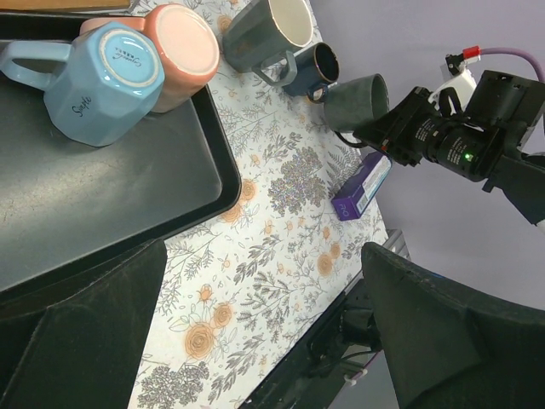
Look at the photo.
Between point 136,267 and the mug @ 358,101, the lens is nearest to point 136,267.
Measured in 3D, the distance from the small dark blue cup @ 314,67 to the mug @ 358,101 is 8.8 cm.
Measured from the camera, point 483,273 is 69.7 cm away.
The small dark blue cup @ 314,67 is at a depth of 49.6 cm.
The distance of point 487,67 from point 209,21 is about 45.2 cm.
When point 209,21 and point 487,67 are compared by camera distance, the farther is point 487,67.
Taking depth into account, point 395,173 and point 324,158 are 21.0 cm apart.
Measured from the camera, point 324,158 is 61.1 cm away.
